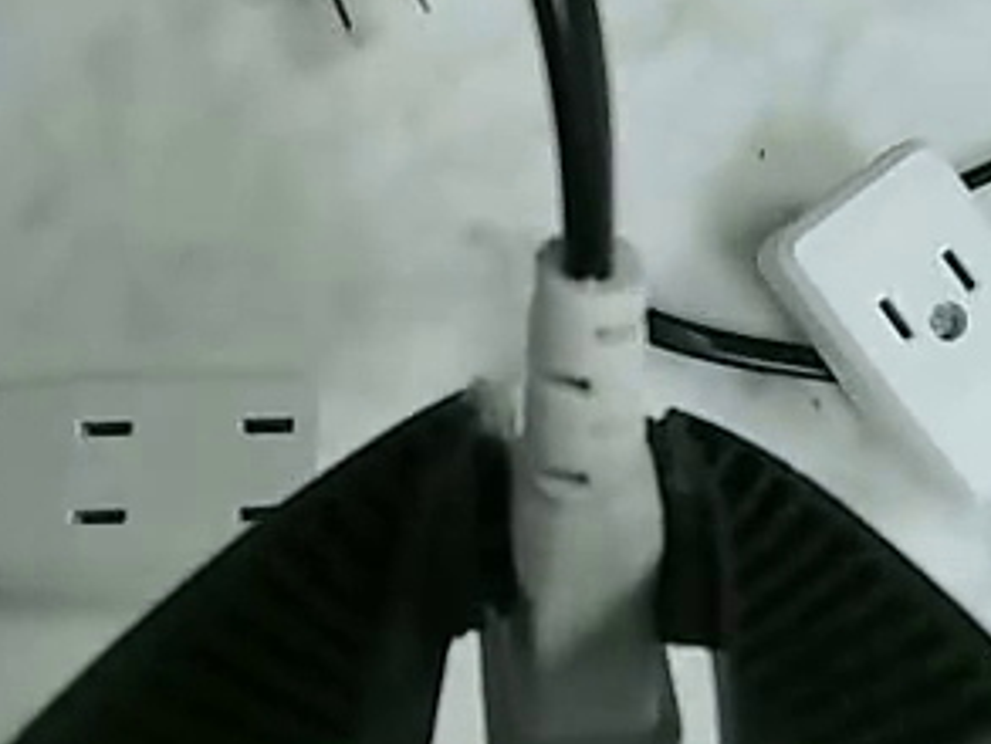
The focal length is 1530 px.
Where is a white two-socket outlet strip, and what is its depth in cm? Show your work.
Pixel: (126, 475)
Edges: (118, 377), (126, 590)
Span in pixels = sqrt((126 - 118)**2 + (590 - 377)**2) = 213 px
True span ~ 2.9 cm
Depth = focal length * true span / span in pixels = 1530 * 2.9 / 213 = 20.8 cm
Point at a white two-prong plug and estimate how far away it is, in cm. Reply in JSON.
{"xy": [573, 461], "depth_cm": 11.9}
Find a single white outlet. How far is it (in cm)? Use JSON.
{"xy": [931, 309], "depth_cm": 22.6}
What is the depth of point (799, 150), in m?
0.258
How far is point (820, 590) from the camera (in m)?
0.112
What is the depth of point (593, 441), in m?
0.118
